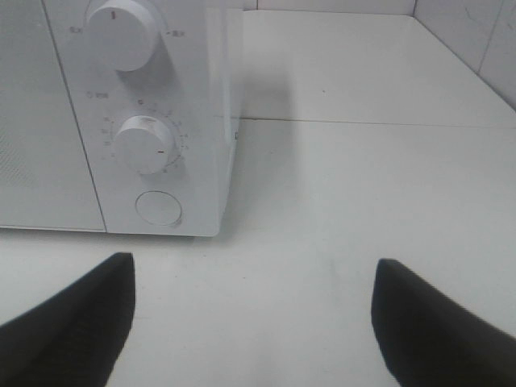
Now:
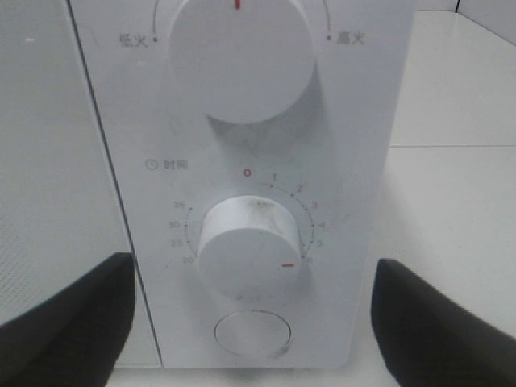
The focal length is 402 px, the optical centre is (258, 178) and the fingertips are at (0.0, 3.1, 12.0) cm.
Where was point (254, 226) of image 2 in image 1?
[139, 128]
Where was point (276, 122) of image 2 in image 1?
[150, 74]
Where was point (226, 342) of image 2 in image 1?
[143, 214]
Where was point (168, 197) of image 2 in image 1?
[100, 115]
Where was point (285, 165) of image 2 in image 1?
[160, 99]
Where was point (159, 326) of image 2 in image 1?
[102, 202]
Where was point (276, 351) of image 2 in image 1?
[174, 222]
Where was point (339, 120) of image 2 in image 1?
[182, 75]
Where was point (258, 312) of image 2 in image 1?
[159, 192]
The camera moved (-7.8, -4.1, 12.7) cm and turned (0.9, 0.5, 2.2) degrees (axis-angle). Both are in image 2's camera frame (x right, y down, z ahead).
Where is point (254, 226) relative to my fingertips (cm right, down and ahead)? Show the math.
Same point in image 1: (139, 128)
Lens distortion: small
With the camera's turn undone = (139, 128) rotated by (-0.9, -0.5, -2.2) degrees = (134, 139)
Shift in x = 134 - 254 = -120 px
Pixels from centre = 134 - 258 = -124 px
Depth = (focal length × move right - pixels from centre × move ahead) / shift = (402 × (-7.8) - (-124) × 12.7) / (-120) = (-3135.6 - (-1574.8)) / (-120) = -1560.8 / (-120) = 13.0 cm
Right of the camera = (x - centre x) × depth / focal length = (254 - 258) × 13.0 / 402 = -0.1 cm
Down from the camera = (y - centre y) × depth / focal length = (226 - 178) × 13.0 / 402 = 1.6 cm
From the fingertips = (right, down, depth) - fingertips = (-0.1, 1.6, 13.0) - (0.0, 3.1, 12.0) = (-0.1, -1.5, 1.0) cm
Would closing now pinch that exact spot? no
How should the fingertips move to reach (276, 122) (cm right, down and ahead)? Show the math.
Same point in image 1: (150, 74)
Lens distortion: small
With the camera's turn undone = (150, 74) rotated by (-0.9, -0.5, -2.2) degrees = (143, 85)
Shift in x = 143 - 276 = -133 px
Pixels from centre = 143 - 258 = -115 px
Depth = (focal length × move right - pixels from centre × move ahead) / shift = (402 × (-7.8) - (-115) × 12.7) / (-133) = (-3135.6 - (-1460.5)) / (-133) = -1675.1 / (-133) = 12.6 cm
Right of the camera = (x - centre x) × depth / focal length = (276 - 258) × 12.6 / 402 = 0.6 cm
Down from the camera = (y - centre y) × depth / focal length = (122 - 178) × 12.6 / 402 = -1.8 cm
From the fingertips = (right, down, depth) - fingertips = (0.6, -1.8, 12.6) - (0.0, 3.1, 12.0) = (0.6, -4.9, 0.6) cm
Would closing now pinch that exact spot? no
